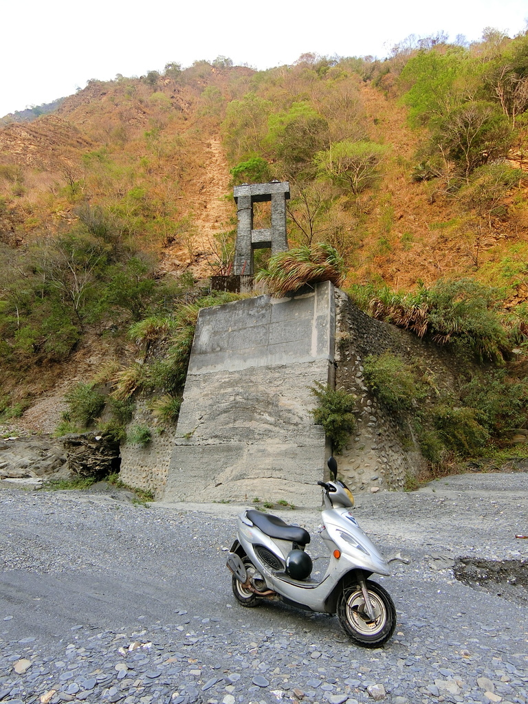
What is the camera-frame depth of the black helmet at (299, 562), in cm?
287.5
